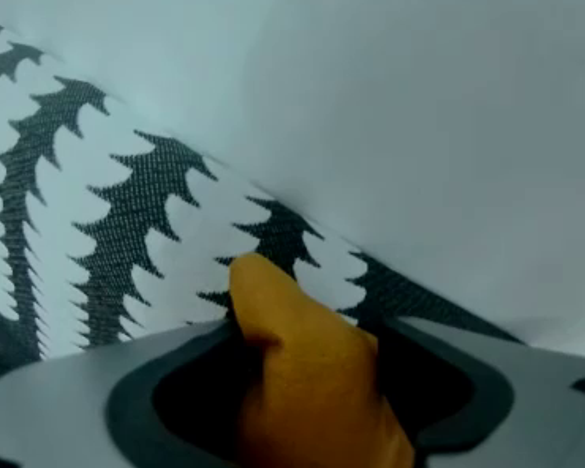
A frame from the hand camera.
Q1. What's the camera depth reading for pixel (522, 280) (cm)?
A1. 15.7 cm

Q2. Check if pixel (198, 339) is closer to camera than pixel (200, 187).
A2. yes

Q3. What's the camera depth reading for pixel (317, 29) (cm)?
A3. 9.1 cm

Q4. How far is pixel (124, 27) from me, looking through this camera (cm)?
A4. 8.3 cm

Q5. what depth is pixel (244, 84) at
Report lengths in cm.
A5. 10.4 cm

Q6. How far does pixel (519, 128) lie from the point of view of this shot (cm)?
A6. 9.9 cm

